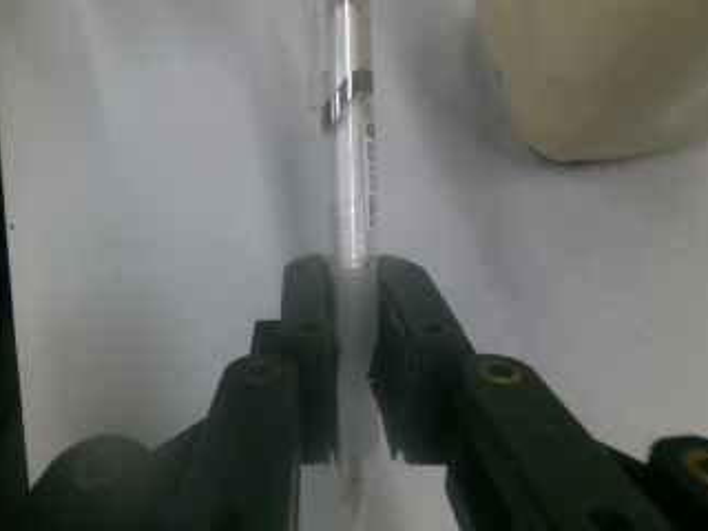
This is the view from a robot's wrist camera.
the surface at (616,43) depth from viewpoint: 4.4 inches
point-to-point distance the surface at (9,308)–the surface at (259,255): 6.3 inches
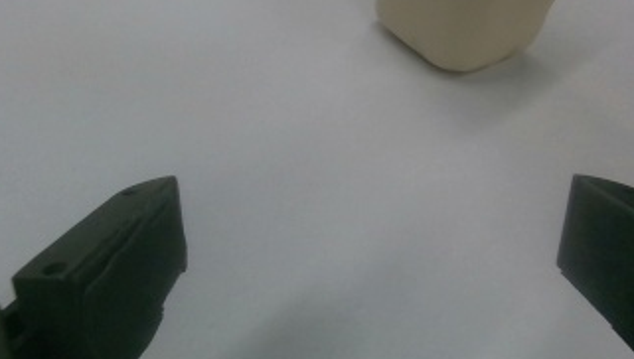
the surface at (457,48) depth from viewpoint: 8.7 inches
point-to-point distance the surface at (378,186)–the surface at (139,332): 5.0 inches
